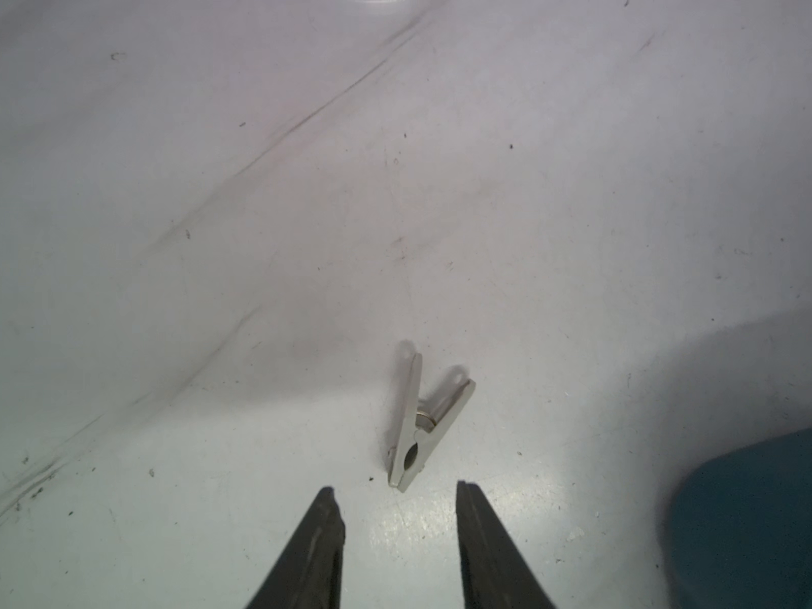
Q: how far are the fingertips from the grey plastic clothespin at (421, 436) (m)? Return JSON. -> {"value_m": 0.062}
